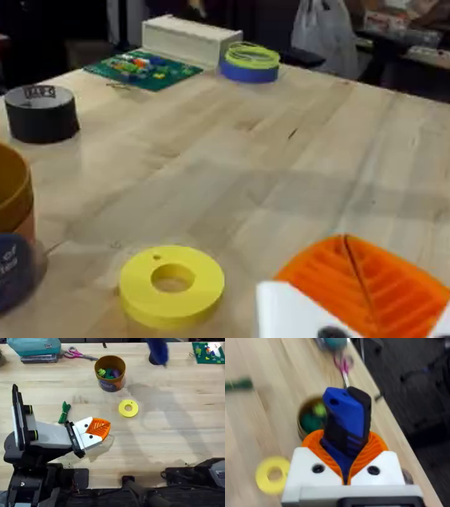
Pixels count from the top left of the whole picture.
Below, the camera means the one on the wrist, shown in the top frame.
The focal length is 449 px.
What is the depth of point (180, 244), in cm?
44.9
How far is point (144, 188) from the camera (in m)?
0.529
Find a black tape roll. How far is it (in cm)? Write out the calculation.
Position in the image: (42, 114)
Edges: (8, 118), (76, 108)
Size in pixels = √((76 - 8)² + (118 - 108)²) = 69 px
True size ≈ 8.5 cm
Depth = focal length × true size / size in pixels = 449 × 8.5 / 69 = 55.3 cm
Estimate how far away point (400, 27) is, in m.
1.808
